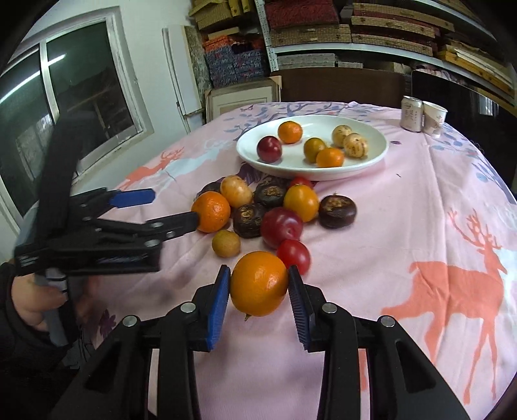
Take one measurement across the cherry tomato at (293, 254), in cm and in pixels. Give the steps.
Actual span ≈ 3.0 cm
Opposite edges: (279, 245), (310, 266)
Apparent span = √((310 - 279)² + (266 - 245)²) = 37 px
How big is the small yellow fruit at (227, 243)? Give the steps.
Actual span ≈ 2.8 cm
Opposite edges: (211, 243), (241, 243)
Apparent span = 241 - 211 = 30 px
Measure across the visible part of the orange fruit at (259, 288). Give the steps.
Actual span ≈ 4.0 cm
Opposite edges: (253, 251), (265, 316)
Apparent span = √((265 - 253)² + (316 - 251)²) = 66 px
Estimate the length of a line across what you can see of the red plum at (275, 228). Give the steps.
Actual span ≈ 3.8 cm
Opposite edges: (260, 234), (300, 219)
Apparent span = √((300 - 260)² + (234 - 219)²) = 43 px
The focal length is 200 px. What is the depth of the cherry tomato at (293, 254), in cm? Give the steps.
Depth = focal length · actual span / apparent span = 200 · 3.0 / 37 = 16.2 cm
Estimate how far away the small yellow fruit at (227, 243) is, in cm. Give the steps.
Depth = focal length · actual span / apparent span = 200 · 2.8 / 30 = 18.7 cm
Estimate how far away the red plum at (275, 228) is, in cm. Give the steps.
Depth = focal length · actual span / apparent span = 200 · 3.8 / 43 = 17.7 cm
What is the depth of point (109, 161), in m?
0.948
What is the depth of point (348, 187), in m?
0.234
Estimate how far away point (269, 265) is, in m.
0.113
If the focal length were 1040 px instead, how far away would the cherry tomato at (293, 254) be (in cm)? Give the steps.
Depth = focal length · actual span / apparent span = 1040 · 3.0 / 37 = 84.3 cm
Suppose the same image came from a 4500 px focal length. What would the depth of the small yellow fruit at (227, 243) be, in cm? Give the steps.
Depth = focal length · actual span / apparent span = 4500 · 2.8 / 30 = 420.0 cm
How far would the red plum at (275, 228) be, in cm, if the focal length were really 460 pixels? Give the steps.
Depth = focal length · actual span / apparent span = 460 · 3.8 / 43 = 40.7 cm
